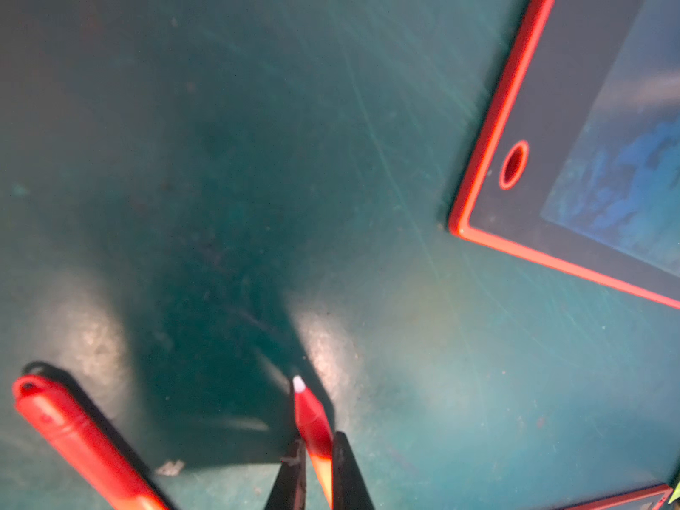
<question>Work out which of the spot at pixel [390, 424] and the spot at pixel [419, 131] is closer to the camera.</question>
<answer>The spot at pixel [419, 131]</answer>
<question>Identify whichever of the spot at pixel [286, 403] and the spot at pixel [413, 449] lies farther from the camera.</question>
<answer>The spot at pixel [413, 449]</answer>
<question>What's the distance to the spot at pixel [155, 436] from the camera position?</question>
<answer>6.6cm</answer>
